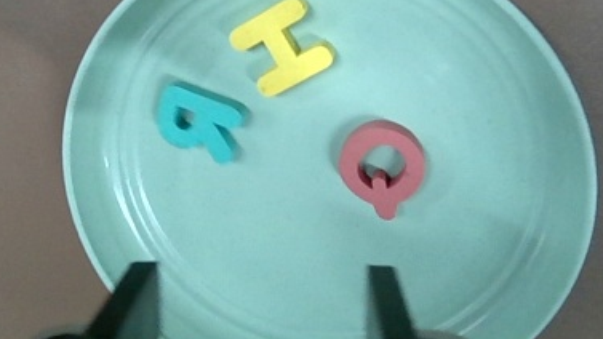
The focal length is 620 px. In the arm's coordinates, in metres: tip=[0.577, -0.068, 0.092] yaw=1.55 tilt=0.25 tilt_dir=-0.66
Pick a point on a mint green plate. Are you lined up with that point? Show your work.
Mint green plate: at (261, 240)
Going straight down, the gripper lands at: (309, 167)
Gap right in the image ≈ -0.022 m
Gap up in the image ≈ -0.035 m
Image right, in the arm's axes = (cos(yaw), sin(yaw)) = (cos(1.55), sin(1.55)) = (0.021, 1.000)
Image up, in the arm's axes = (-sin(yaw), cos(yaw)) = (-1.000, 0.021)
Move = gap right × image right + gap up × image up = -0.022 × (0.021, 1.000) + (-0.035) × (-1.000, 0.021) = (0.035, -0.023) m
Goal = tip + move = (0.577, -0.068) + (0.035, -0.023) = (0.612, -0.091) m
Distance to move = √(0.035² + (-0.023)²) = 0.042 m
Lined up (within 0.02 m)? 0.042 ≥ 0.02, so no
